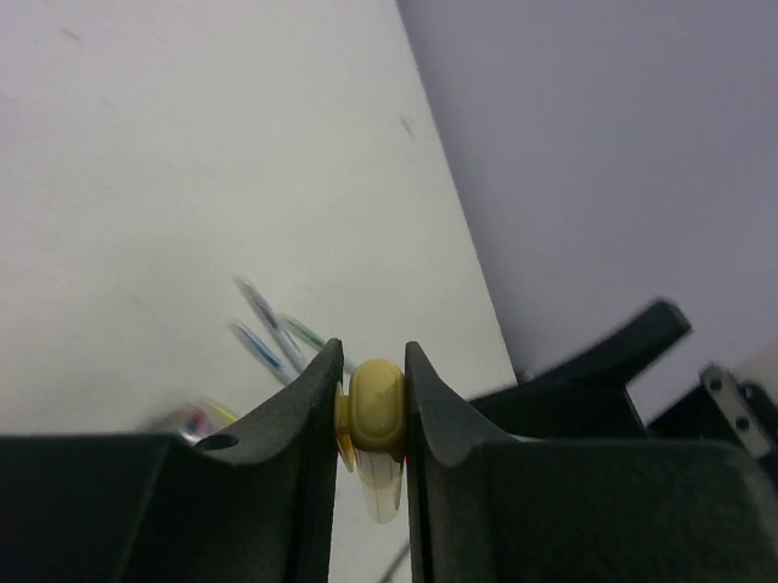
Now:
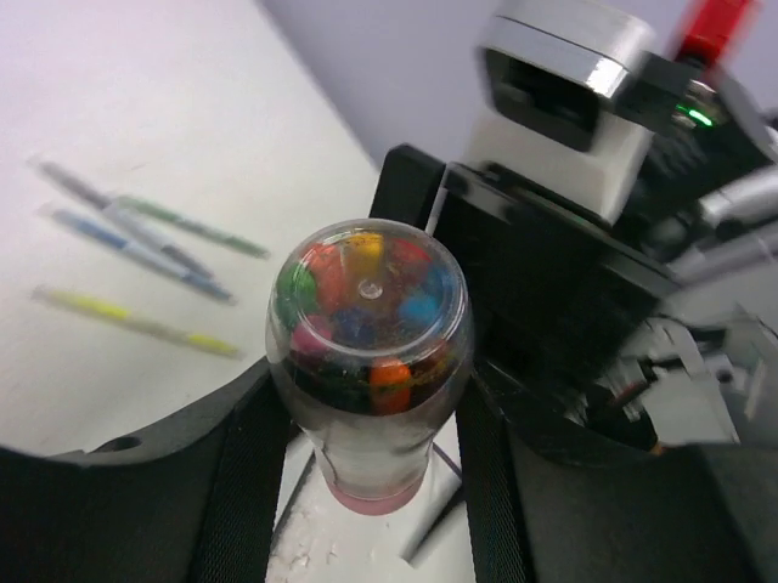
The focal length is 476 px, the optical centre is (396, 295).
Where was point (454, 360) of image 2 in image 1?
moved
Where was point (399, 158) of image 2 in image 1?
moved
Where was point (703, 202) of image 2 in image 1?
out of view
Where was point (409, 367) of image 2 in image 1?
moved
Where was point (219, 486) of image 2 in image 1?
on the gripper
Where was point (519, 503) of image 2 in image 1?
on the gripper
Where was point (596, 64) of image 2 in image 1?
out of view
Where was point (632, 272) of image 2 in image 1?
out of view
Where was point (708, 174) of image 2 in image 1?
out of view
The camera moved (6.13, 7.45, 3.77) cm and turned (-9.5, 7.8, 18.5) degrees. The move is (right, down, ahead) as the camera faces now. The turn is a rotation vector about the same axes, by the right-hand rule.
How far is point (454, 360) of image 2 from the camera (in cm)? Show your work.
Match in image 1: it moved, so can't triangulate
Estimated depth ≈ 10.7 cm
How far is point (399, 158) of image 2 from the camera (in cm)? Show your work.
Match in image 1: it moved, so can't triangulate
Estimated depth ≈ 17.5 cm
